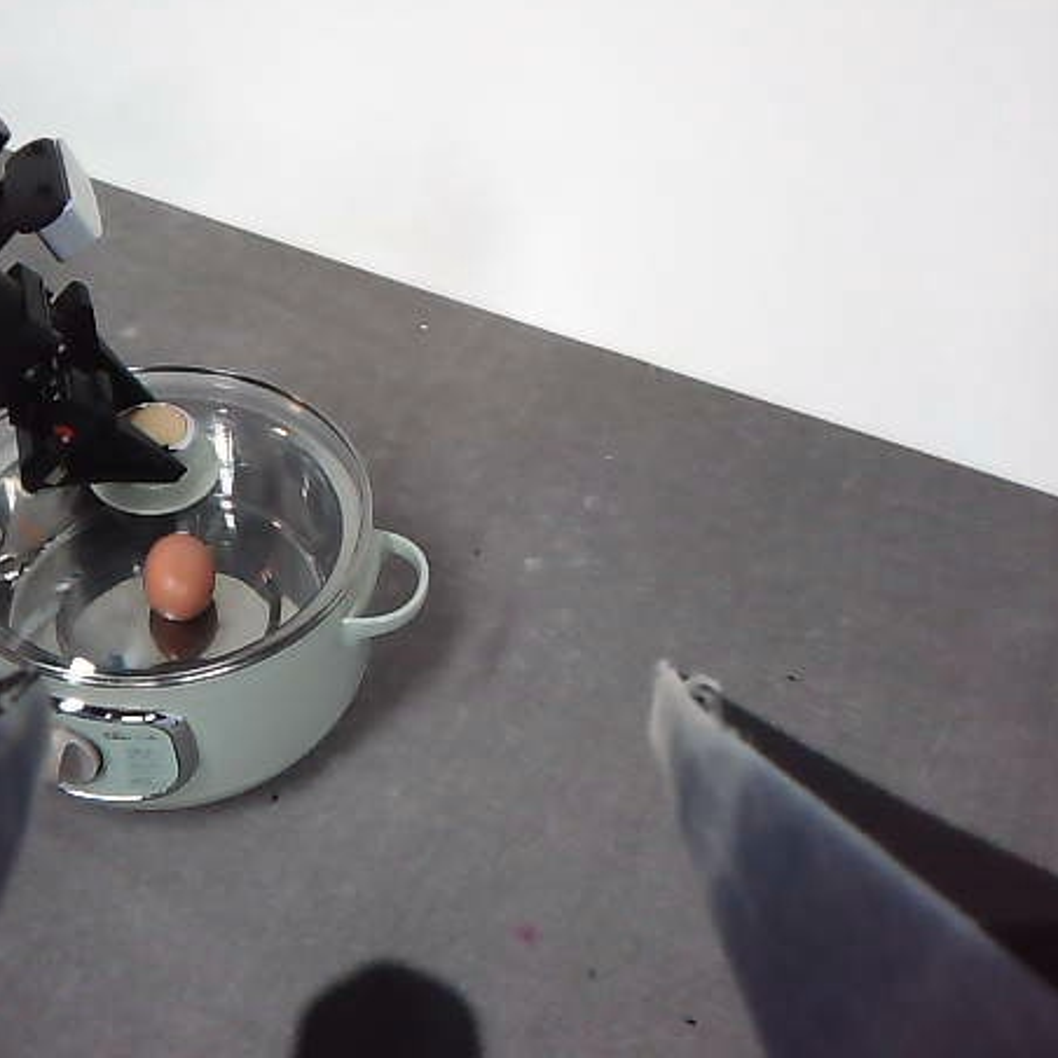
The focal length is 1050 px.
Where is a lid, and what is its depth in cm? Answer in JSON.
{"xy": [36, 572], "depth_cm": 63.1}
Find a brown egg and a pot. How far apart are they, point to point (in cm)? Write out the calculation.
Brown egg: pixel (181, 565), depth ≈ 60.6 cm
Pot: pixel (176, 712), depth ≈ 51.5 cm
Offset in the image plane ≈ 6.7 cm
Depth offset = 60.6 - 51.5 = 9.1 cm
Straight-line distance = sqrt(offset in the image plane^2 + depth offset^2) = sqrt(6.7^2 + 9.1^2) = 11.3 cm
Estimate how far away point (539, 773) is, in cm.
63.0
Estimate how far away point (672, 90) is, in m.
0.777
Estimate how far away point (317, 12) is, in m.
0.859
